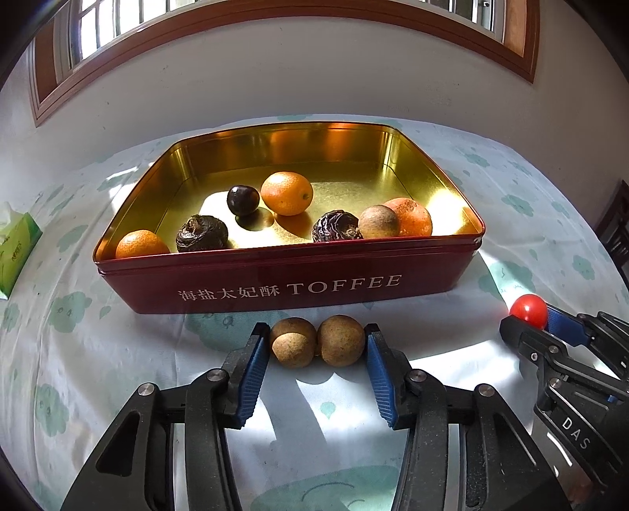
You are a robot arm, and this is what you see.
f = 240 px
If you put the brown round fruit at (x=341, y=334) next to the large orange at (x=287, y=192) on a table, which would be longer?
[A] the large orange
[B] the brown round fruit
A
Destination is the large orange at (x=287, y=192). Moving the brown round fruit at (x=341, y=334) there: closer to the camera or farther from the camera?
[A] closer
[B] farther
B
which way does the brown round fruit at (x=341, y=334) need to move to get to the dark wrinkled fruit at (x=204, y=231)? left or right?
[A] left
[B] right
A
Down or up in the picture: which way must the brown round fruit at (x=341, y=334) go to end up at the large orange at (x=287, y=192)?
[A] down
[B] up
B
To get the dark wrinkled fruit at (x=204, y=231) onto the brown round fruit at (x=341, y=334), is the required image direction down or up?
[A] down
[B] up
A
